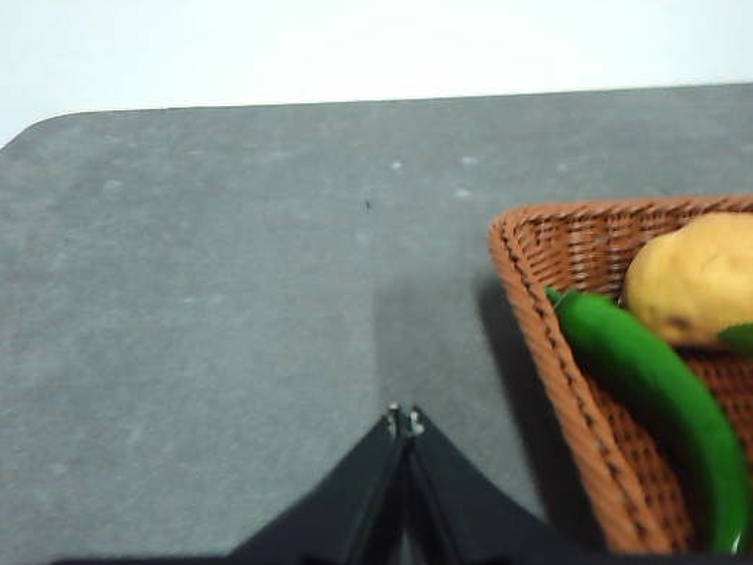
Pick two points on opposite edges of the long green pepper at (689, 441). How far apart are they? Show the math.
Real size ≈ 12.5 cm
Endpoints: (586, 293), (752, 530)
Apparent size = sqrt((752 - 586)^2 + (530 - 293)^2) = 289 px
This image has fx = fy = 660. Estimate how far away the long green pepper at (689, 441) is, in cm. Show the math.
Distance = focal length * real size / apparent size = 660 * 12.5 / 289 = 28.5 cm
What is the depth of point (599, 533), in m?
0.253
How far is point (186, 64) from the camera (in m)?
0.708
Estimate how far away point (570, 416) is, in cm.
21.8
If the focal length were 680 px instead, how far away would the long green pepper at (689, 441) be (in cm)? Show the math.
Distance = focal length * real size / apparent size = 680 * 12.5 / 289 = 29.4 cm
